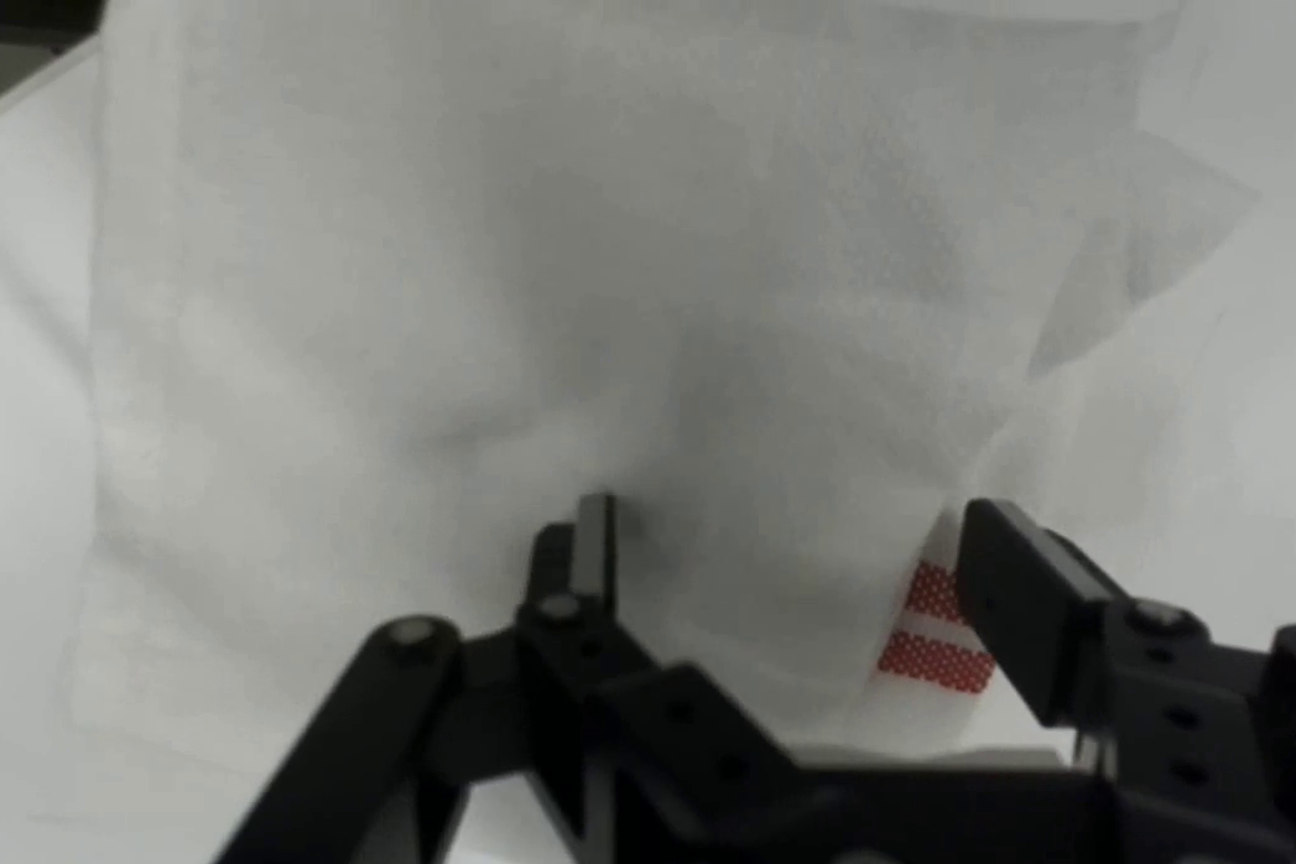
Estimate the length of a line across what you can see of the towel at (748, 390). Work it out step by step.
True span ≈ 20.6 cm
Opposite edges: (95, 390), (1175, 390)
Span in the image = 1175 − 95 = 1080 px
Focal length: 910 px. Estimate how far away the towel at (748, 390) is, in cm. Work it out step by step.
Depth = focal length × true span ÷ span in the image = 910 × 20.6 ÷ 1080 = 17.4 cm
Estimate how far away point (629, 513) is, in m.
0.18
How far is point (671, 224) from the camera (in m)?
0.16
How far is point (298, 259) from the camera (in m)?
0.16
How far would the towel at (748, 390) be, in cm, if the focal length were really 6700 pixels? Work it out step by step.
Depth = focal length × true span ÷ span in the image = 6700 × 20.6 ÷ 1080 = 127.8 cm
